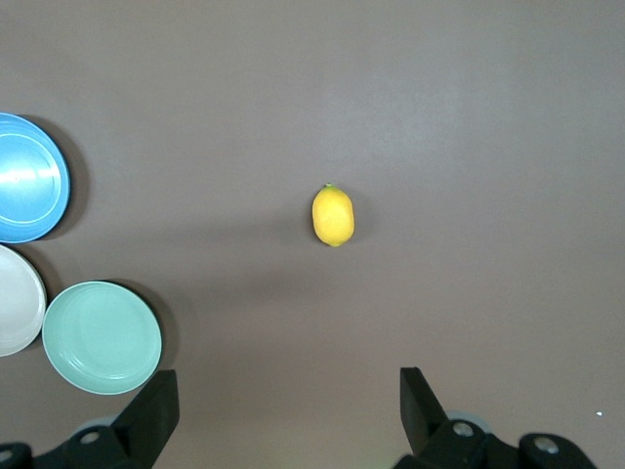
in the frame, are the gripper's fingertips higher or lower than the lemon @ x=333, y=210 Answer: Lower.
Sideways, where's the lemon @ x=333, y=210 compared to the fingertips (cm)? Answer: Right 4 cm.
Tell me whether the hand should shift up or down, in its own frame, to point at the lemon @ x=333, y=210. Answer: Up.
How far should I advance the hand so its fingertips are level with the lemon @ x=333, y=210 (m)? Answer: 0.38 m.
